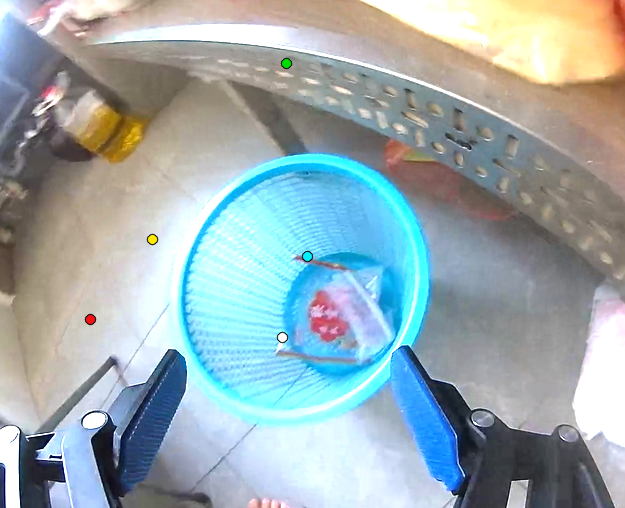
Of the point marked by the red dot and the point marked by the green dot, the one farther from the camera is the point marked by the red dot.
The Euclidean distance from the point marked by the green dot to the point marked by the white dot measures 33.1 centimetres.
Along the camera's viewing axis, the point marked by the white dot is 41.5 centimetres out.
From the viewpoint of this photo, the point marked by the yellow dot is 67.6 centimetres away.
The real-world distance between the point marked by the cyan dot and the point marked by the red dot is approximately 62.4 centimetres.
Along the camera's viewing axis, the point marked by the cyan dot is 43.6 centimetres out.
